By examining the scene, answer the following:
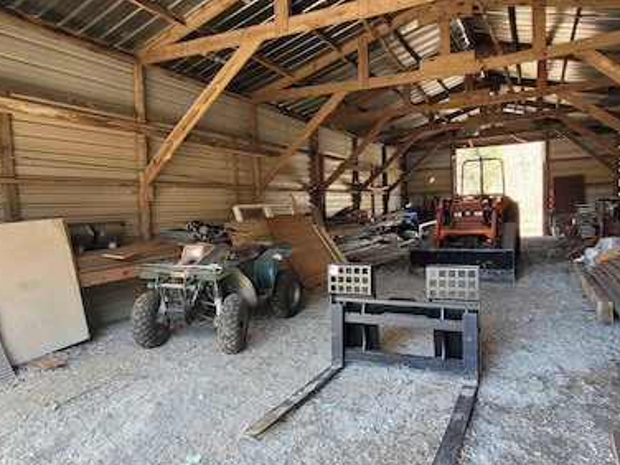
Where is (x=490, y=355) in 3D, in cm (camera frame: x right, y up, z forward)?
(157, -106, 340)

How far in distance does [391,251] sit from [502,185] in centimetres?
821

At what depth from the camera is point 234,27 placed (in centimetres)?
618

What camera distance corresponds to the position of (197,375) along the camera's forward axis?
3.43 metres

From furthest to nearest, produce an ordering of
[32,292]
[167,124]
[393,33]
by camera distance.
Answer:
[393,33] → [167,124] → [32,292]

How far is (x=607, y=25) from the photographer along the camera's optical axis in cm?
634

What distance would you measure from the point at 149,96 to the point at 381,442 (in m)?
5.86

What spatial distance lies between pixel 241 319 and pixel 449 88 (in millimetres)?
10833

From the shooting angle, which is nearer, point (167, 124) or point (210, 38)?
point (210, 38)

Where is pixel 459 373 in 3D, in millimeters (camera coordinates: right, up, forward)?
(1145, -1071, 3009)

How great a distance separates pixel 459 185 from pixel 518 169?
2.58 metres

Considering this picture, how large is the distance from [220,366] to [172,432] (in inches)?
39.9

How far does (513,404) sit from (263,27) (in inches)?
186

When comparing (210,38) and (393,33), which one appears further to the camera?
(393,33)

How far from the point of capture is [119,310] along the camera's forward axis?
5679 millimetres

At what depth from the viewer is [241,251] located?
4753 mm

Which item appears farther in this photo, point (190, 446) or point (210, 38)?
point (210, 38)

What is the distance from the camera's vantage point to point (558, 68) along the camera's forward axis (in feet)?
30.7

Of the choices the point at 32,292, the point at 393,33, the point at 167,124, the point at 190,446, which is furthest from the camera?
the point at 393,33

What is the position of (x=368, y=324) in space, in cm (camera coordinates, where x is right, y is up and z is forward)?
(50, -75, 331)

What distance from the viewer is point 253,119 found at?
830 centimetres

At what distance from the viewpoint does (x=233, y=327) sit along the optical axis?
381cm

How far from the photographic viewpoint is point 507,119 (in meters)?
10.3
